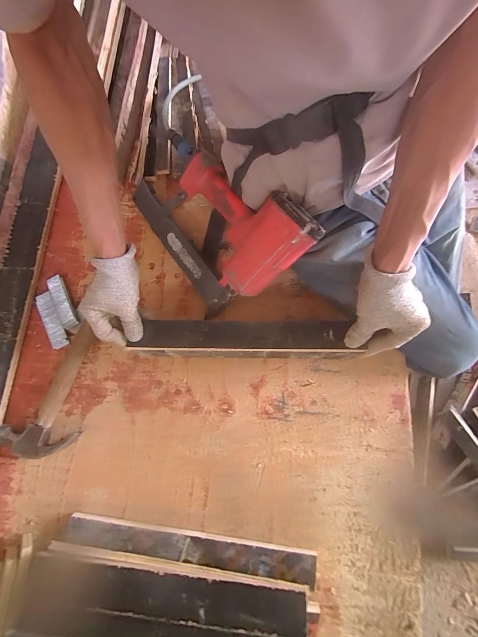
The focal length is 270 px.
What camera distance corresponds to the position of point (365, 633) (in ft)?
1.262

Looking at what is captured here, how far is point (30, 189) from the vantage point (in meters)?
0.575

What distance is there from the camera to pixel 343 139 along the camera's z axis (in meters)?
0.336

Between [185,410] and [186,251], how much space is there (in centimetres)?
27.8

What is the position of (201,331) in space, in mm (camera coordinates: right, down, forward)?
(-60, 20, 438)

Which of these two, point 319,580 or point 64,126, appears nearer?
point 64,126

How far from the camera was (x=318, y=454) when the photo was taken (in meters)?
0.444

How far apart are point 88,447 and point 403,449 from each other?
51.1cm

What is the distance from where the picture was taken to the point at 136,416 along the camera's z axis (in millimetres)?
464

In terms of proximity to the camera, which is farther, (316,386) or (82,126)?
(316,386)

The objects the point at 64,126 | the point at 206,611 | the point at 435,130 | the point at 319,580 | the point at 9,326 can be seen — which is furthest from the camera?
the point at 9,326

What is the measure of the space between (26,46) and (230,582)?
2.199 feet

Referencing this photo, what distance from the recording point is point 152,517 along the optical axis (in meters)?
0.418

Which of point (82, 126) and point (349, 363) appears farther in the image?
point (349, 363)

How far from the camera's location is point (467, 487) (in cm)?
91.1

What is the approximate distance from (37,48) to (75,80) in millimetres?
37

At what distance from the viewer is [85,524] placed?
415 millimetres

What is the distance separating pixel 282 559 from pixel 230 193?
559mm

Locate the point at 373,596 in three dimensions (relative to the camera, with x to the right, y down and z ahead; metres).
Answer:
(0.194, 0.401, 0.395)

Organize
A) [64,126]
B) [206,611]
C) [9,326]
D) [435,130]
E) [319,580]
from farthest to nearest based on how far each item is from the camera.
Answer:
[9,326] → [319,580] → [206,611] → [64,126] → [435,130]

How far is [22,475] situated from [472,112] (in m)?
0.759

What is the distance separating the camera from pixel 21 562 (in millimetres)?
384

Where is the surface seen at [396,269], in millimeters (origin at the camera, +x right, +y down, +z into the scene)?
(190, -59, 330)
